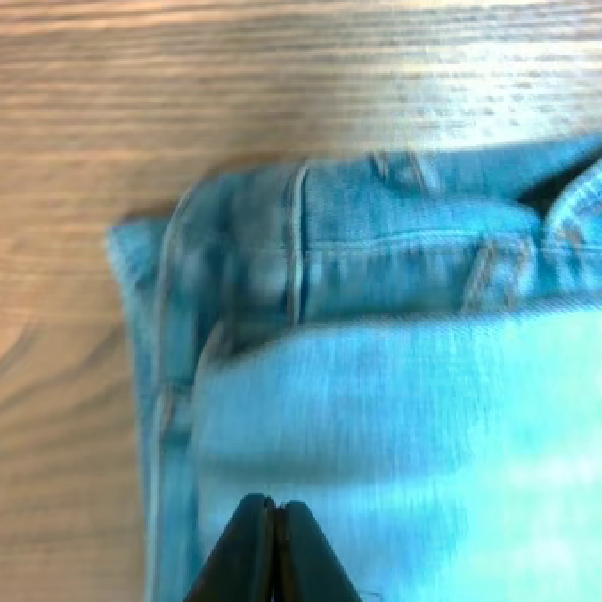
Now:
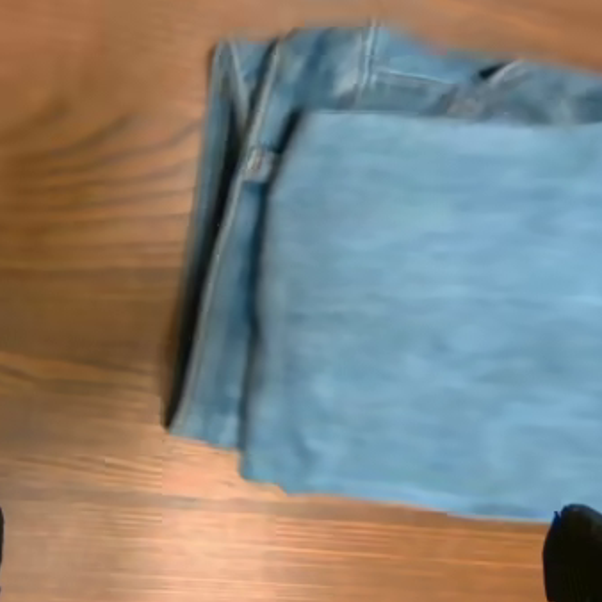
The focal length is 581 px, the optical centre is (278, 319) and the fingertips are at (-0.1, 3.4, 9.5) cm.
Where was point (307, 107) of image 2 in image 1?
[224, 321]
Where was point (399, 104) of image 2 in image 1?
[378, 289]
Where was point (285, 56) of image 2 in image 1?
[176, 249]
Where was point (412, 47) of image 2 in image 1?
[379, 191]
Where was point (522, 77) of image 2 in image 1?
out of view
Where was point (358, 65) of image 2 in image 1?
[286, 251]
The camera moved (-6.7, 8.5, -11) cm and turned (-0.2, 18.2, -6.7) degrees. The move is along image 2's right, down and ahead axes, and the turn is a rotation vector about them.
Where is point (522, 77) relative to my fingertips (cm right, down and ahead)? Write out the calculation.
In image 1: out of view, so can't triangulate
Estimated depth: about 27.8 cm
Right of the camera: about 11.8 cm
Down from the camera: about -11.7 cm
From the fingertips = (right, down, depth) - fingertips = (11.8, -11.7, 27.8) - (-0.1, 3.4, 9.5) = (11.9, -15.1, 18.3) cm
Between the fingers? no
